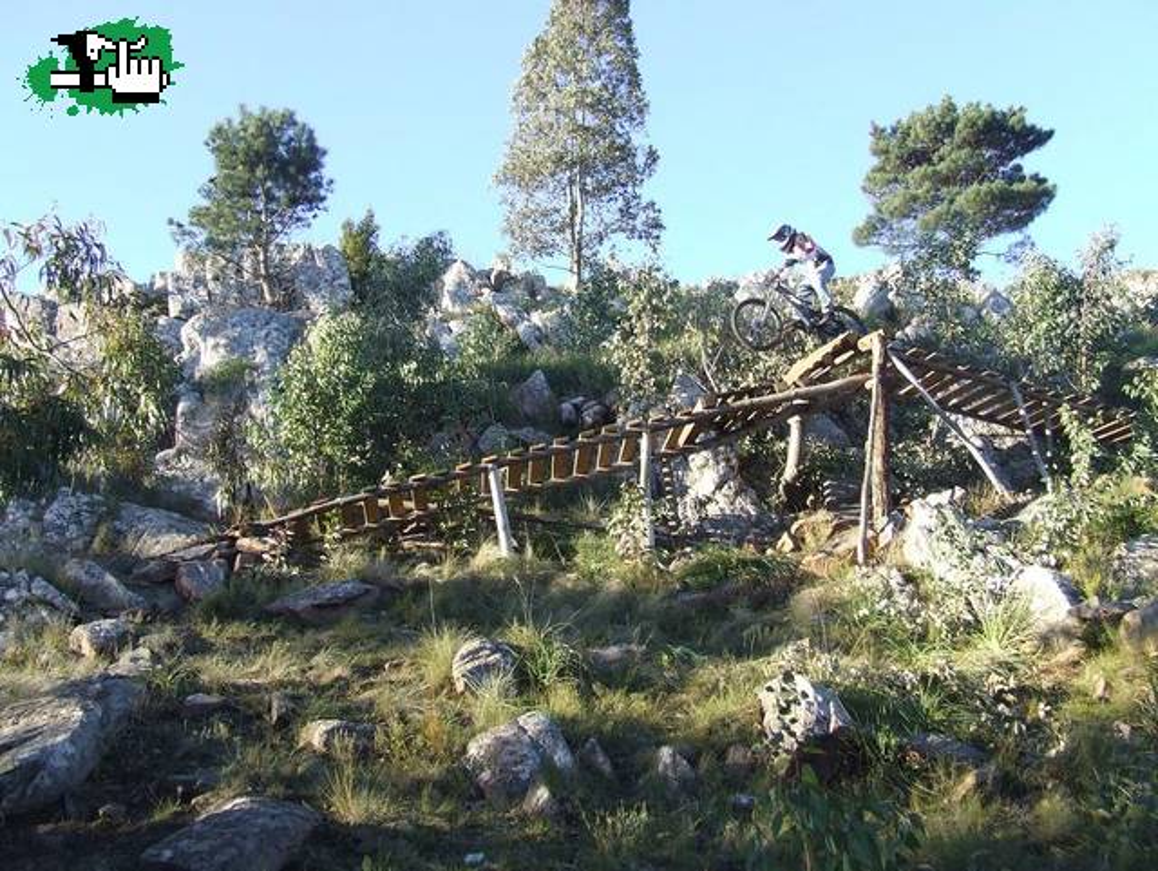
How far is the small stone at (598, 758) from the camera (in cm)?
765.6
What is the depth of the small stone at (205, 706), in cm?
848.4
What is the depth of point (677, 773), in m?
7.514
